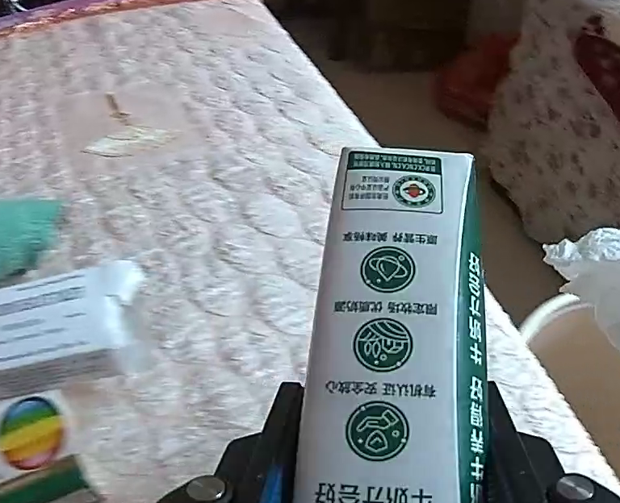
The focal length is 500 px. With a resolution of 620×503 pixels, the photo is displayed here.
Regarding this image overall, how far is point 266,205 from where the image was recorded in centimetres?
31.7

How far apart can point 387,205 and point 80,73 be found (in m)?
0.439

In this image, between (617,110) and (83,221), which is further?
(617,110)

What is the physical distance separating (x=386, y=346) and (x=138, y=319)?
0.632ft

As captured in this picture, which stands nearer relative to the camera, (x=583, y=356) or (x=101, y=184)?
(x=101, y=184)

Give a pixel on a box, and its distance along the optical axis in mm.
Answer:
[11,342], 181 mm

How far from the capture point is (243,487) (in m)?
0.078

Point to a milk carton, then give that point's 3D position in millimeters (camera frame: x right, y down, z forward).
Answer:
(396, 392), at (15, 25, 85)

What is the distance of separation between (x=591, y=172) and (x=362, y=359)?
0.800m

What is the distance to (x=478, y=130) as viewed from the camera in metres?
1.220

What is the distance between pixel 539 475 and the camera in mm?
73

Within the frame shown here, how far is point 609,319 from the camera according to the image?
0.444ft

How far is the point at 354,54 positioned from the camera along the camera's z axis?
1.388 meters

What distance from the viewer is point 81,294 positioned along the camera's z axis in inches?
7.94

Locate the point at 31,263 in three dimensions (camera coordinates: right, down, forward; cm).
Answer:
(-16.1, 0.6, 25.3)

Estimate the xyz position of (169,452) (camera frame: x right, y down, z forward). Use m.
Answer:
(-0.065, 0.088, 0.203)

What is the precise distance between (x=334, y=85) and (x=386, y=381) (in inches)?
52.61

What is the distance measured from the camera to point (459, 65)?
1.236 metres

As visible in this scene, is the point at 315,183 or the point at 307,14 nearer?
the point at 315,183
